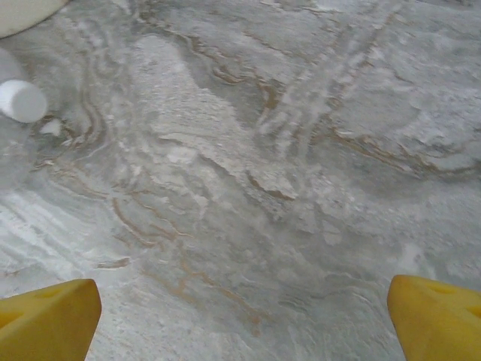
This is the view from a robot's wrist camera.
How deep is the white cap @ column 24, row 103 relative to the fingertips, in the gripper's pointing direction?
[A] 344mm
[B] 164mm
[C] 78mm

B

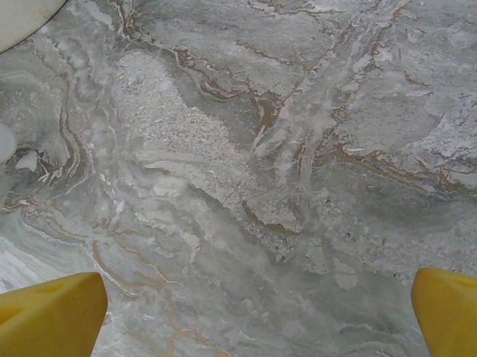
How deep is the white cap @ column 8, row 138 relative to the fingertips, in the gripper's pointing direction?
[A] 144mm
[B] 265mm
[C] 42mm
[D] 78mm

A

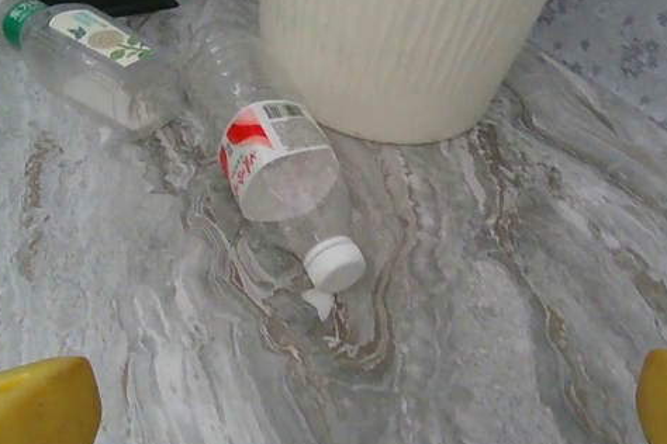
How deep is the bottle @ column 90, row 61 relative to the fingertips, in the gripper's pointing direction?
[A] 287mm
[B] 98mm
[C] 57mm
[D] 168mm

A

